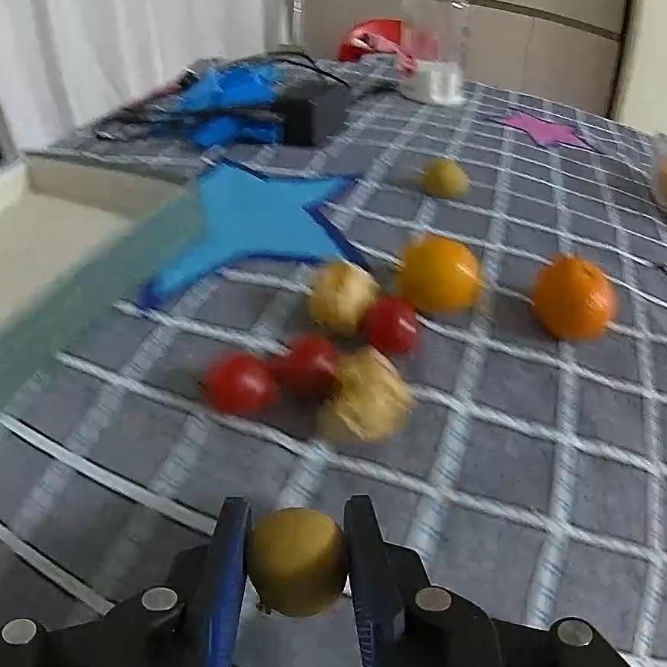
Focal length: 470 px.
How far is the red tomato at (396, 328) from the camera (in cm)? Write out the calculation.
Real span ≈ 2.1 cm
Edges: (368, 311), (415, 340)
Span in pixels = √((415 - 368)² + (340 - 311)²) = 55 px
Distance from the camera = focal length × real span / span in pixels = 470 × 2.1 / 55 = 17.9 cm
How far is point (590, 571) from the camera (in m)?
0.119
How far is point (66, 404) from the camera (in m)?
0.175
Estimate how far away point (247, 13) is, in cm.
113.4
